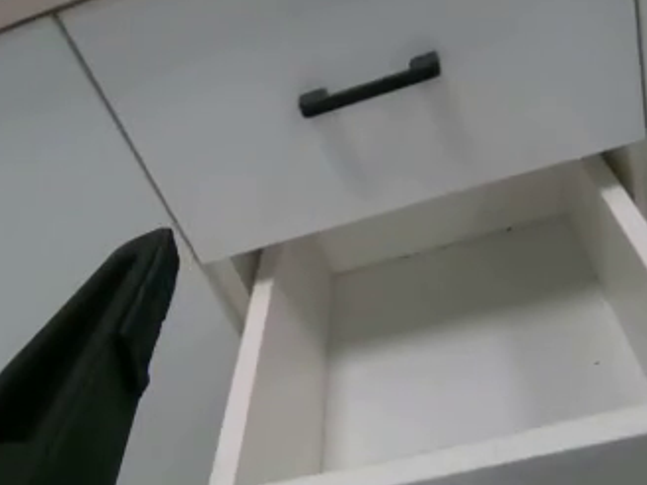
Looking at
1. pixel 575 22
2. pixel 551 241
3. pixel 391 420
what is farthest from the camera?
pixel 551 241

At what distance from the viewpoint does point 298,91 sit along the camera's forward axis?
479mm

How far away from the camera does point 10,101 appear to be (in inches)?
19.49

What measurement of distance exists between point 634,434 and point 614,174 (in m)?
0.32

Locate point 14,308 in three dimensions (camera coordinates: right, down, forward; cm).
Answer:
(-26.9, 5.9, 59.0)

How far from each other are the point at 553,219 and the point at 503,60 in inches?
11.59

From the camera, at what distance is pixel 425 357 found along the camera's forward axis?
616mm

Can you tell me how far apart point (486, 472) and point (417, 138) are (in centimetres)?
26.8

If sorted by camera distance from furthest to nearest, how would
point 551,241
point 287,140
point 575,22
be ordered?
1. point 551,241
2. point 287,140
3. point 575,22

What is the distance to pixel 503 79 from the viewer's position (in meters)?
0.47

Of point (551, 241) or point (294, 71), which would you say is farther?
point (551, 241)

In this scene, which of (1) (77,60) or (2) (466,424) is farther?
(2) (466,424)

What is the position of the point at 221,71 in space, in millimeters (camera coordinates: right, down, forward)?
(-70, -119, 475)

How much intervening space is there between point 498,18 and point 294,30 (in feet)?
0.46

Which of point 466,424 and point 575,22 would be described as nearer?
point 575,22

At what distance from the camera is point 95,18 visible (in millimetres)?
460

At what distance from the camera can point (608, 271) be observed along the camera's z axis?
1.847ft

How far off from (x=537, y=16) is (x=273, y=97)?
0.632ft

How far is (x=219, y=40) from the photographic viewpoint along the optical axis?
0.46 metres

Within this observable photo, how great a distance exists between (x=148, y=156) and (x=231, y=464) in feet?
0.79

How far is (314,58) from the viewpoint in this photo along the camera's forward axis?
466 millimetres

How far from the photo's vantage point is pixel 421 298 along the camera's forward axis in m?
0.68

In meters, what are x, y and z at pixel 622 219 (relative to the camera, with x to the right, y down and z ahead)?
(0.226, -0.017, 0.476)
